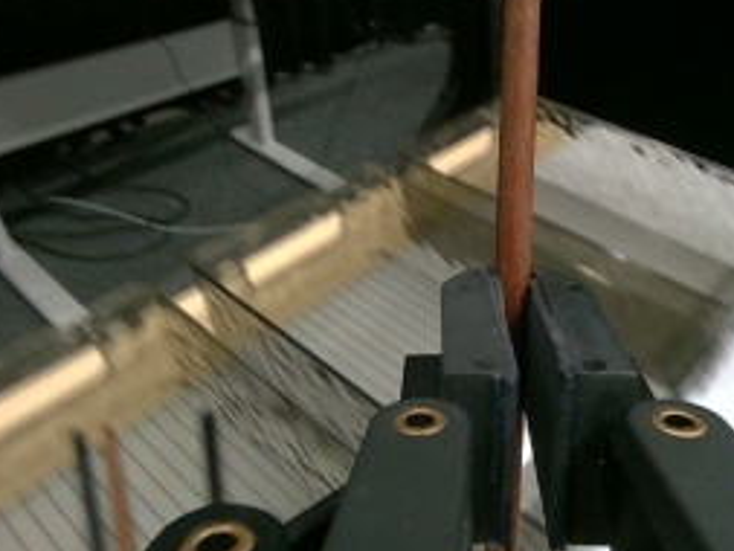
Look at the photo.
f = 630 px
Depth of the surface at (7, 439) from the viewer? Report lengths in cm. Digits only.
34.5
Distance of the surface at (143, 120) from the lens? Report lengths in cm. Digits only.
210.3
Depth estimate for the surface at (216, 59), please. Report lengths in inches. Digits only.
69.0
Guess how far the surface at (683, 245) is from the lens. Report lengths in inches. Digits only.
19.1
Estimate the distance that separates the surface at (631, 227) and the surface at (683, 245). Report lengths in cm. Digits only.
4.5
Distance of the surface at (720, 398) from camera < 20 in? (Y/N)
Y
